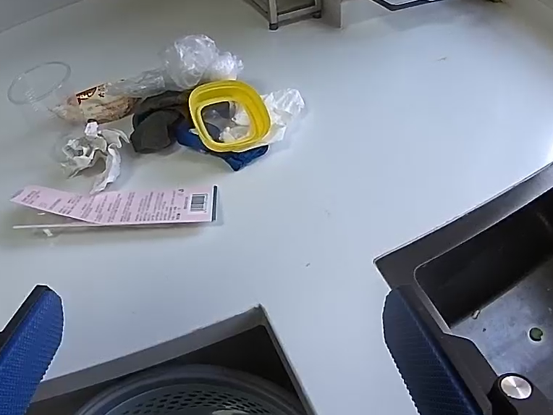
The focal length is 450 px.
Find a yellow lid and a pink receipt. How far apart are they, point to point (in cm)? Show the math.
Yellow lid: pixel (222, 92), depth ~ 41.9 cm
Pink receipt: pixel (162, 206), depth ~ 39.1 cm
Difference across the image ~ 12.0 cm
Depth difference = 41.9 - 39.1 = 2.8 cm
Total distance = sqrt(difference across the image**2 + depth difference**2) = sqrt(12.0**2 + 2.8**2) = 12.3 cm
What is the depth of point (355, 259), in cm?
33.7
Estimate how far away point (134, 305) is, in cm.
33.5
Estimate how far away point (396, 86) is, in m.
0.471
